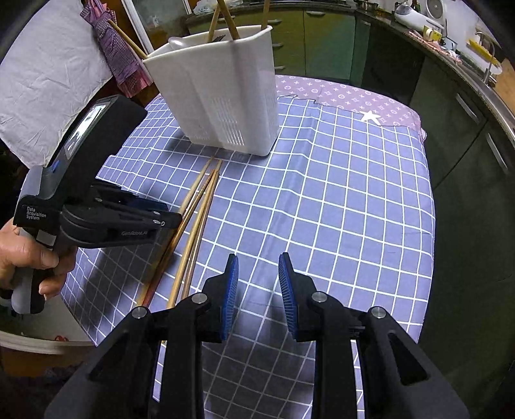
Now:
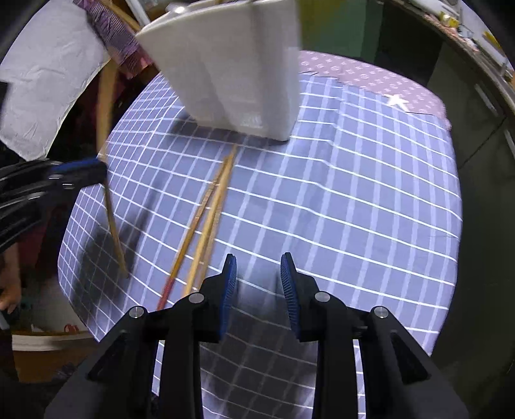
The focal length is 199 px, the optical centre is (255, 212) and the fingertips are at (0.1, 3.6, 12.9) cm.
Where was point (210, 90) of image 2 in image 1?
[202, 112]
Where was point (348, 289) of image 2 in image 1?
[323, 282]
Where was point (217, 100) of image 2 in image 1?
[207, 120]
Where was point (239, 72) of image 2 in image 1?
[224, 97]
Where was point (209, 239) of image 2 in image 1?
[196, 238]
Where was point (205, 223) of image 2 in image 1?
[193, 224]
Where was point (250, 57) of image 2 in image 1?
[232, 85]
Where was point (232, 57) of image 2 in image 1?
[218, 84]
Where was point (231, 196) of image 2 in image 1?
[217, 202]
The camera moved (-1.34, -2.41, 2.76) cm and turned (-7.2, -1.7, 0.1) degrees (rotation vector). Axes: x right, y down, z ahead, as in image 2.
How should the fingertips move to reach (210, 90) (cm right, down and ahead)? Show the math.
In image 1: (202, 112)
Lens distortion: too large to triangulate
Estimated depth ~ 16.5 cm
Right of the camera ~ -4.4 cm
Down from the camera ~ -12.0 cm
From the fingertips = (right, down, depth) - fingertips = (-4.4, -12.0, 16.5) - (0.1, 3.6, 12.9) = (-4.5, -15.6, 3.6) cm
Would the fingertips close on that exact spot? no
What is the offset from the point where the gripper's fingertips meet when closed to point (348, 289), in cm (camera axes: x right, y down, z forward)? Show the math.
In image 1: (323, 282)
Lens distortion: too large to triangulate
Estimated depth ~ 15.5 cm
Right of the camera ~ 8.3 cm
Down from the camera ~ 6.9 cm
From the fingertips = (right, down, depth) - fingertips = (8.3, 6.9, 15.5) - (0.1, 3.6, 12.9) = (8.2, 3.3, 2.6) cm
Would the fingertips close on that exact spot? no
